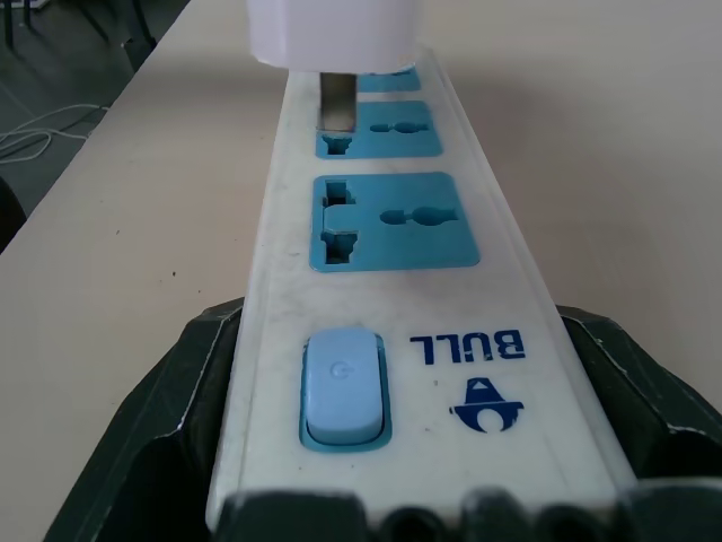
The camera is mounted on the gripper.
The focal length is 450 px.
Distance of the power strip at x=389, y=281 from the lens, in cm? 7.7 centimeters.
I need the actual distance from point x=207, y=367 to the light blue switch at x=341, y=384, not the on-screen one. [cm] 2.0 centimeters.
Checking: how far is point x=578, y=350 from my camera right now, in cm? 7.3 centimeters.
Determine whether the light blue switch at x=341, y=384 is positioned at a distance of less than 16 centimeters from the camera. Yes.
